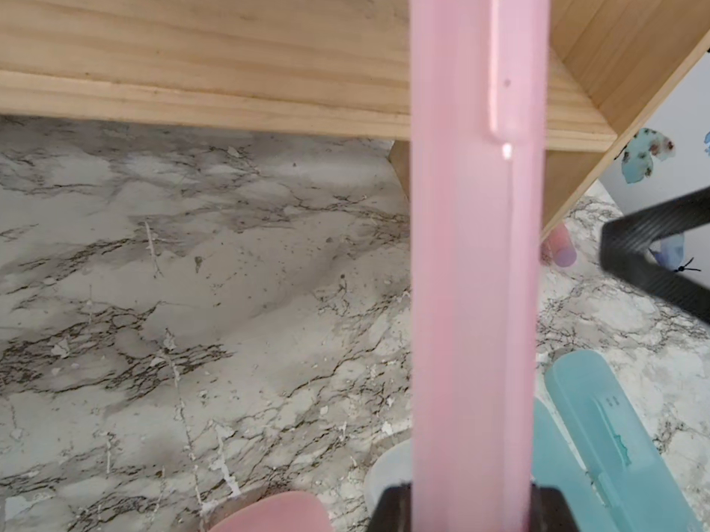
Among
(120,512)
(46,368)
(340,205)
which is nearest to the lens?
(120,512)

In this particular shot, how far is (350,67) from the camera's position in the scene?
0.223 meters

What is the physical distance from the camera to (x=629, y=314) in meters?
0.536

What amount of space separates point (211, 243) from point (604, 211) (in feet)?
1.669

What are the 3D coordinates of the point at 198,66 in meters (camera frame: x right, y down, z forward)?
(-0.052, -0.066, 0.188)

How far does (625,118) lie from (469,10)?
29.4cm

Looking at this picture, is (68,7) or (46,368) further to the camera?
(46,368)

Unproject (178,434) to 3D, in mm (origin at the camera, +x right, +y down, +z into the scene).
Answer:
(-98, 92, 334)

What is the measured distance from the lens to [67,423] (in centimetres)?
32.1

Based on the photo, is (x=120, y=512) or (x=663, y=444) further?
(x=663, y=444)

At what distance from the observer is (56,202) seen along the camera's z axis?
0.394m

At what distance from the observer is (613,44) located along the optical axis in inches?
11.32

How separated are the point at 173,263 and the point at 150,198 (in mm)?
59

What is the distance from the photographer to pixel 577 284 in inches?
21.05

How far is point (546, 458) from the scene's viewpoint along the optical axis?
15.44 inches

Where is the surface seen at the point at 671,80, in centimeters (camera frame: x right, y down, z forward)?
(18.7, -10.3, 26.0)

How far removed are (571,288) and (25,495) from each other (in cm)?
46.5

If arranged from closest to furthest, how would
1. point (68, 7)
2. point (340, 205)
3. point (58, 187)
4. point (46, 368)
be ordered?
point (68, 7) < point (46, 368) < point (58, 187) < point (340, 205)

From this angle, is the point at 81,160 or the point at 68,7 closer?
the point at 68,7

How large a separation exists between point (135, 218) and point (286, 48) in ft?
0.771

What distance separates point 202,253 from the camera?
407 millimetres

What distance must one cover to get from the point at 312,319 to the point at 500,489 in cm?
34.9

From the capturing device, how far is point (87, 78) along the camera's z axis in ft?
0.551
